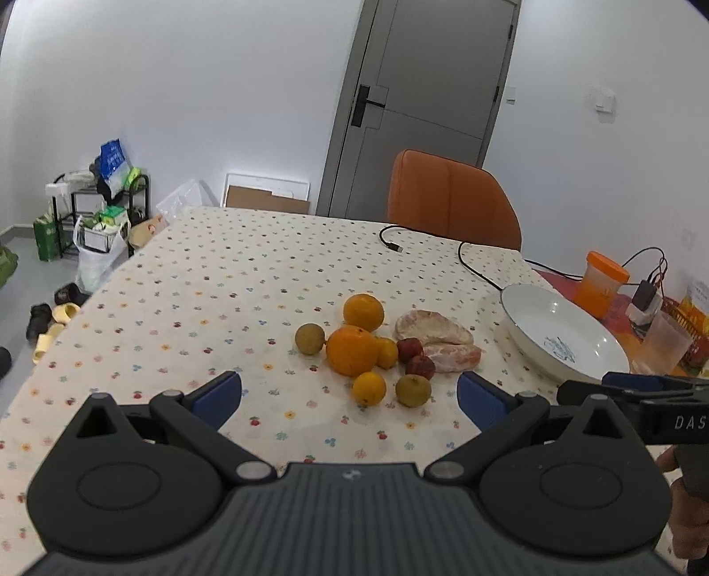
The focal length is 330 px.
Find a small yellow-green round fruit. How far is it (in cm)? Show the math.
Location: (309, 336)
Edge pixels: (310, 323), (310, 355)
Apparent size = 355 − 323 = 32 px
Physical size ≈ 2.6 cm
Distance = focal length × physical size / apparent size = 330 × 2.6 / 32 = 26.8 cm
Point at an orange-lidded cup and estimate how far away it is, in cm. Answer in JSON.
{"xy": [604, 277], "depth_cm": 48.5}
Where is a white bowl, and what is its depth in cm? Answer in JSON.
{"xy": [562, 339], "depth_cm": 39.3}
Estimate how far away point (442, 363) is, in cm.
28.8
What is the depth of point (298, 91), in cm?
145.1
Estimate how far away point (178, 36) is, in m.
1.157
